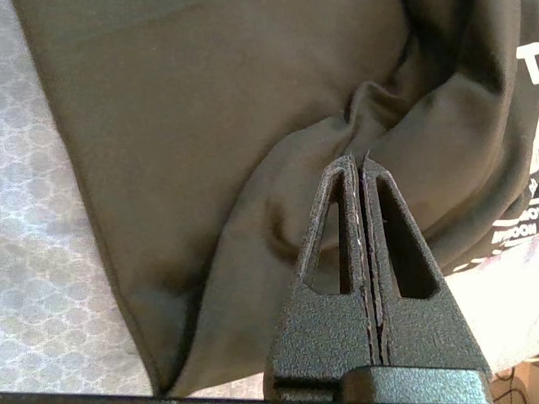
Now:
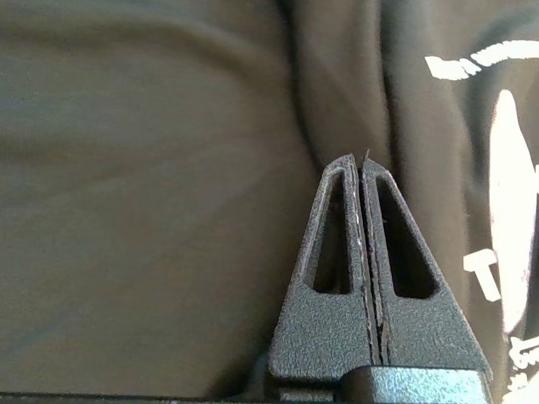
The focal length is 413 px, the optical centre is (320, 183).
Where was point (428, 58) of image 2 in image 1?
out of view
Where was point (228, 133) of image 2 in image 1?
out of view
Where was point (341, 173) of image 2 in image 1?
on the gripper
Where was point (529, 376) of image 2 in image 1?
out of view
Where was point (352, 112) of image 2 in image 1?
out of view
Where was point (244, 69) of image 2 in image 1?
out of view
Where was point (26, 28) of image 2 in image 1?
out of view
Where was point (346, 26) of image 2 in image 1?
out of view
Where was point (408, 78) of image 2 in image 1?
out of view
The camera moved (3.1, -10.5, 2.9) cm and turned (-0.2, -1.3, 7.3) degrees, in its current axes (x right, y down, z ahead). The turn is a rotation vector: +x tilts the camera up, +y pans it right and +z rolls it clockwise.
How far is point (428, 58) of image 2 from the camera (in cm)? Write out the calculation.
Match in image 1: out of view, so can't triangulate
Estimated depth ≈ 15.8 cm
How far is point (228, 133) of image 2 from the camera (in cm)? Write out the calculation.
Match in image 1: out of view, so can't triangulate
Estimated depth ≈ 14.4 cm
